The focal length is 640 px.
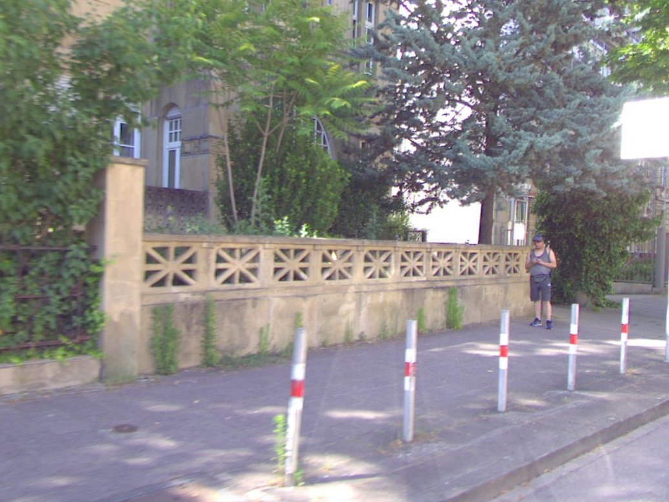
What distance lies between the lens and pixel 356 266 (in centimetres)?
898

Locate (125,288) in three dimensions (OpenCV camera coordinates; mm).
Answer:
(-1989, 347, 5951)

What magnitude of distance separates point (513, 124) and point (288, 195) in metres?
6.26

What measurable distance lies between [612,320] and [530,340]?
4327 mm

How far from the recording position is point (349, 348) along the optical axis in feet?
27.2

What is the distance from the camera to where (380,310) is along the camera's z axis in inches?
369

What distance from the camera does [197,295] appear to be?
6.71m

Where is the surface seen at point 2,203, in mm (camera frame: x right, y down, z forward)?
(-2730, -382, 5041)

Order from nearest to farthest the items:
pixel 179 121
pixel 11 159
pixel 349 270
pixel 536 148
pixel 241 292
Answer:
pixel 11 159
pixel 241 292
pixel 349 270
pixel 536 148
pixel 179 121

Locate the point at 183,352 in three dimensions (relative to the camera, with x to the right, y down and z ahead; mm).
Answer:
(-1574, 1022, 6558)

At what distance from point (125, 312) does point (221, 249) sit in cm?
190

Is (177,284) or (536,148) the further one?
(536,148)

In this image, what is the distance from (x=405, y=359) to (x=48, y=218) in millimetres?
4381

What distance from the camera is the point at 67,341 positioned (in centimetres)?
560

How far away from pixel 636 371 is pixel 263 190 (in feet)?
17.7

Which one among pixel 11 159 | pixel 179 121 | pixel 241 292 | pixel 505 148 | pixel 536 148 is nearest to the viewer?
pixel 11 159

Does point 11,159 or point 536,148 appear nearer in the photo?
point 11,159

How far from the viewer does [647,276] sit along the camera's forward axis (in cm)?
2335

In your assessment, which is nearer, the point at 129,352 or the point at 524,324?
the point at 129,352

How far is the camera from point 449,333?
10184 mm

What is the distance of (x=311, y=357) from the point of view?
25.0ft

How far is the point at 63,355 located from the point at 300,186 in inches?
197

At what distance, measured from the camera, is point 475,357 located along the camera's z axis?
8317mm
